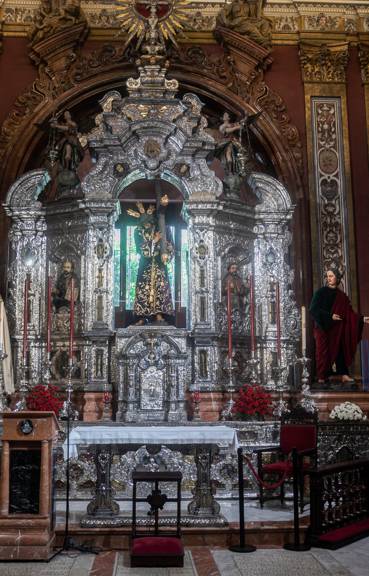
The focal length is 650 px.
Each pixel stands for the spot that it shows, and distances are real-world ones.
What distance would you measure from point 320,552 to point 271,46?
9.61m

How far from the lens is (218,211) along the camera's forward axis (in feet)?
35.0

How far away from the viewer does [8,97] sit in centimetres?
1217

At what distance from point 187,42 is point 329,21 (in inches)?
111

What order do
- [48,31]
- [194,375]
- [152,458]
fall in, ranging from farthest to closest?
[48,31] > [194,375] > [152,458]

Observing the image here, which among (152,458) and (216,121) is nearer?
(152,458)

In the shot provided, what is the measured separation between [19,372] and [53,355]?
61 cm

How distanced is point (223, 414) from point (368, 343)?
12.1 ft

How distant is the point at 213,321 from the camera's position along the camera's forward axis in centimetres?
1022

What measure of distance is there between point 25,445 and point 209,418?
400 cm

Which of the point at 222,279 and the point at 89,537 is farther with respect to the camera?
the point at 222,279

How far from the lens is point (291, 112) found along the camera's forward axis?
12577 millimetres

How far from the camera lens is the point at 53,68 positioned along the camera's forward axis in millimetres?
12260

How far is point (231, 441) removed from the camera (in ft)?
24.6

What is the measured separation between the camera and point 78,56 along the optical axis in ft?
40.6

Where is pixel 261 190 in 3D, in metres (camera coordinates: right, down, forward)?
(1.32, -1.67, 11.29)

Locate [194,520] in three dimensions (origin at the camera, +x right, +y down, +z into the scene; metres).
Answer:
(0.11, 2.46, 6.94)

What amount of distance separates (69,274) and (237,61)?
17.8 feet

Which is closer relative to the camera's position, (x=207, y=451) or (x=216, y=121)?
(x=207, y=451)

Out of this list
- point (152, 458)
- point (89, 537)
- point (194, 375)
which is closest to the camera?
point (89, 537)

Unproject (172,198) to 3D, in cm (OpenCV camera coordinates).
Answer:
(-27, -193, 1418)

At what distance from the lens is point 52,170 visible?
1291cm

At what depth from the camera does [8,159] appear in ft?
38.7
